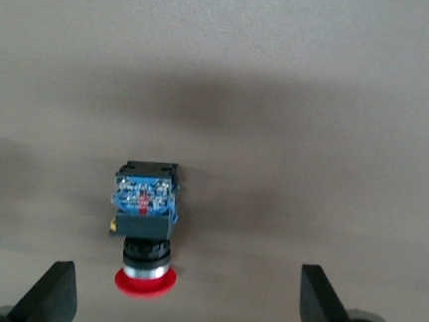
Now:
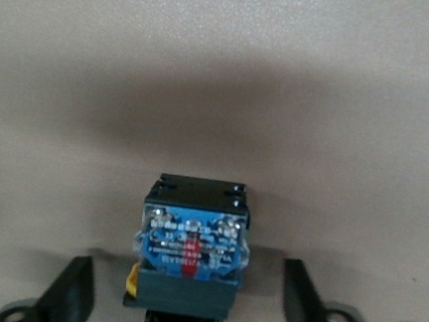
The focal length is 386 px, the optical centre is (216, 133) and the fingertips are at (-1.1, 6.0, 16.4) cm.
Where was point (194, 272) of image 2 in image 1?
[146, 212]
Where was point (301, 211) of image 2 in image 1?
[212, 176]
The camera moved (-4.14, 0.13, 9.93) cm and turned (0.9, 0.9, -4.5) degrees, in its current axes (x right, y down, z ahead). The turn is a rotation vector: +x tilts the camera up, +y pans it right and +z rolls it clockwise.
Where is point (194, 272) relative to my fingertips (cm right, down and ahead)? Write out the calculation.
Same point in image 1: (146, 212)
Lens distortion: small
With the camera's turn undone = (146, 212) rotated by (-0.9, -0.9, 4.5) degrees = (133, 213)
Shift in x = 133 - 194 = -61 px
Pixels from centre = 133 - 216 = -83 px
Depth = (focal length * move right - pixels from centre * move ahead) / shift = (386 * (-4.14) - (-83) * 9.93) / (-61) = (-1598.04 - (-824.19)) / (-61) = -773.85 / (-61) = 12.7 cm
Right of the camera = (x - centre x) * depth / focal length = (194 - 216) * 12.7 / 386 = -0.7 cm
Down from the camera = (y - centre y) * depth / focal length = (272 - 133) * 12.7 / 386 = 4.6 cm
From the fingertips = (right, down, depth) - fingertips = (-0.7, 4.6, 12.7) - (-1.1, 6.0, 16.4) = (0.4, -1.4, -3.7) cm
Between the fingers? no
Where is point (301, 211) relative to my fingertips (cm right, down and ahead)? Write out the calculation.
Same point in image 1: (212, 176)
Lens distortion: small
With the camera's turn undone = (212, 176) rotated by (-0.9, -0.9, 4.5) degrees = (202, 181)
Shift in x = 202 - 301 = -99 px
Pixels from centre = 202 - 216 = -14 px
Depth = (focal length * move right - pixels from centre * move ahead) / shift = (386 * (-4.14) - (-14) * 9.93) / (-99) = (-1598.04 - (-139.02)) / (-99) = -1459.02 / (-99) = 14.7 cm
Right of the camera = (x - centre x) * depth / focal length = (301 - 216) * 14.7 / 386 = 3.2 cm
Down from the camera = (y - centre y) * depth / focal length = (211 - 133) * 14.7 / 386 = 3.0 cm
From the fingertips = (right, down, depth) - fingertips = (3.2, 3.0, 14.7) - (-1.1, 6.0, 16.4) = (4.3, -3.0, -1.7) cm
Between the fingers? no
